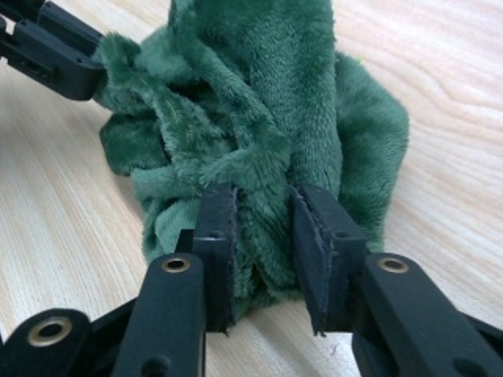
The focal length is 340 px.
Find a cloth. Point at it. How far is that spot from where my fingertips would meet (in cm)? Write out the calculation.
Where the fingertips would meet: pixel (260, 214), depth ≈ 11.2 cm
Cloth: pixel (263, 228), depth ≈ 9.9 cm
Forward = object depth − fingertip depth = 9.9 − 11.2 = -1.3 cm
Right of the fingertips ≈ 0.0 cm
Down from the fingertips ≈ 0.3 cm
Distance = √(forward² + right² + down²) = √((-1.3)² + 0.0² + 0.3²) = 1.3 cm
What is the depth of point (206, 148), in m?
0.119
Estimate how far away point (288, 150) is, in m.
0.106
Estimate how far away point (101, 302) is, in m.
0.158
